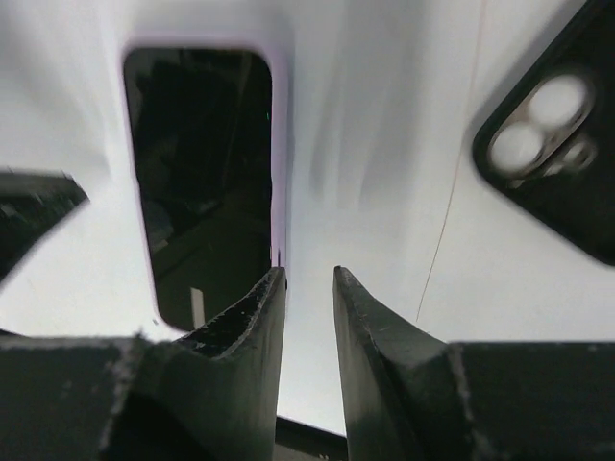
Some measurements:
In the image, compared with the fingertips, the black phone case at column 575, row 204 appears higher.
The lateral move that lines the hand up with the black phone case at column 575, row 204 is 3.9 in to the right.
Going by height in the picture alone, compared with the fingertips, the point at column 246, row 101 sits higher.
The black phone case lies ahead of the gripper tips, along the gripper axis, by 0.4 in.
